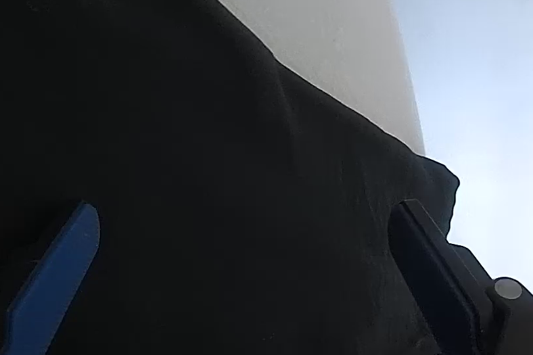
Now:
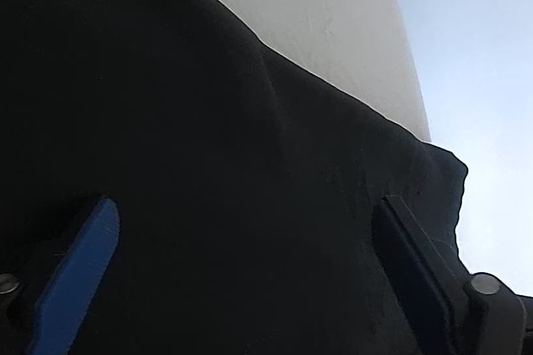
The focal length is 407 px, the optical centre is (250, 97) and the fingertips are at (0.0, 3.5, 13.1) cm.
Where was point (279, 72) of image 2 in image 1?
[290, 84]
